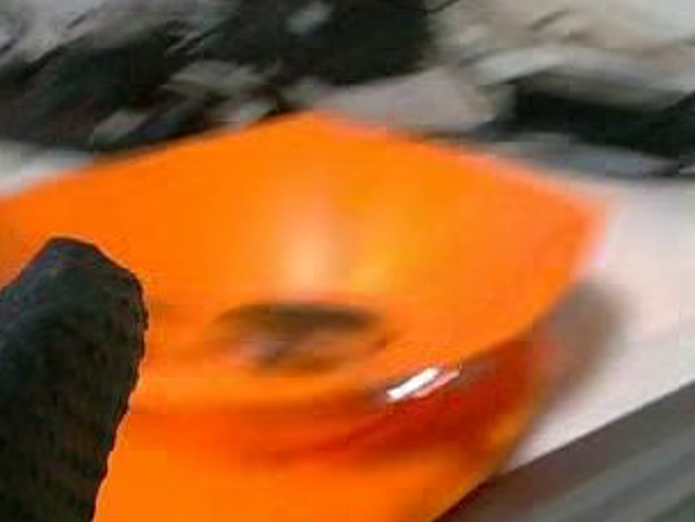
Report the depth value at pixel column 350, row 314.
1) 18.3 cm 2) 33.7 cm
Answer: 2
Give me the depth of pixel column 462, row 214.
1) 32.0 cm 2) 19.9 cm
Answer: 1
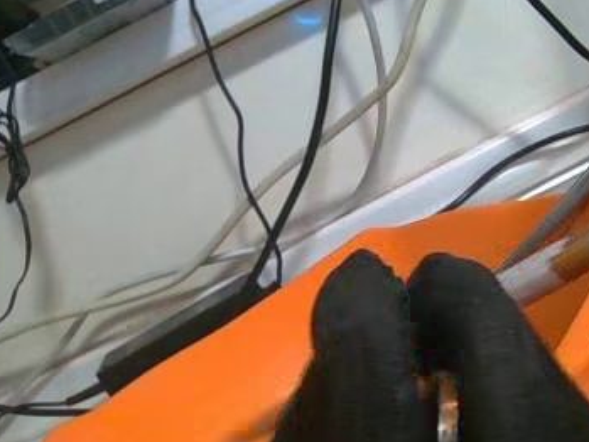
Report the depth value at pixel column 498, row 230.
1) 24.4 cm 2) 17.1 cm 3) 34.7 cm 4) 12.0 cm
Answer: 1
Give me the depth of pixel column 9, row 405.
1) 17.3 cm 2) 10.0 cm 3) 52.2 cm 4) 30.1 cm
Answer: 3
